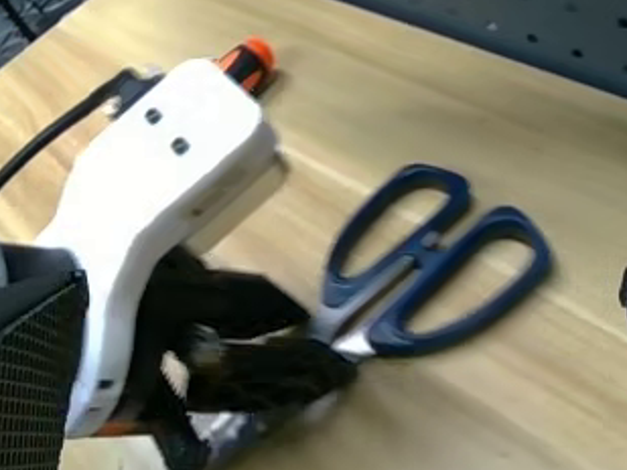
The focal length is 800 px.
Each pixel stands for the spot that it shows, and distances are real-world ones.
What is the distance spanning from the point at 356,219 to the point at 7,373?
273mm

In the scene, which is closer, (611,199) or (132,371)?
(132,371)

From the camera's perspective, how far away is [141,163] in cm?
22.8

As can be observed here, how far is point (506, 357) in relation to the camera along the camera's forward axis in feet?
0.946

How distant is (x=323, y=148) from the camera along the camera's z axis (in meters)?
0.384

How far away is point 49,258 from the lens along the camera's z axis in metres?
0.230

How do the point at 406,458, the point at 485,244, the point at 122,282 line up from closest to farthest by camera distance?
the point at 122,282
the point at 406,458
the point at 485,244

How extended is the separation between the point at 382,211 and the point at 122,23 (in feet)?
0.887

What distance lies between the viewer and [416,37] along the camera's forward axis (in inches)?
16.04

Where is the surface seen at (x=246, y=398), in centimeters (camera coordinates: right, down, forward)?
(-2.3, 5.5, 27.1)

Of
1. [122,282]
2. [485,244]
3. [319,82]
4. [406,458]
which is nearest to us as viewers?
[122,282]

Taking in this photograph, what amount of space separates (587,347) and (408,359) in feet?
0.206

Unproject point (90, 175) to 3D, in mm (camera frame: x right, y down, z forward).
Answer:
(-68, -18, 240)

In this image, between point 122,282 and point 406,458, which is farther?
point 406,458

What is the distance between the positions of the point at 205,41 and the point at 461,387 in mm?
282

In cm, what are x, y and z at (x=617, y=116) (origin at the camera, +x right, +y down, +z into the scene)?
(12.5, -4.9, 33.3)

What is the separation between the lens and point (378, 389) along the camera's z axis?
0.972 feet

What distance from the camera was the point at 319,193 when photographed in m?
0.367

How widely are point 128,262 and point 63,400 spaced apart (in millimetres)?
129

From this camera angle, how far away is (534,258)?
302 millimetres

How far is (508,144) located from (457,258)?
6.2 cm

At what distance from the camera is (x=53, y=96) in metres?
0.501

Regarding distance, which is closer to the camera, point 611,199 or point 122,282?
point 122,282
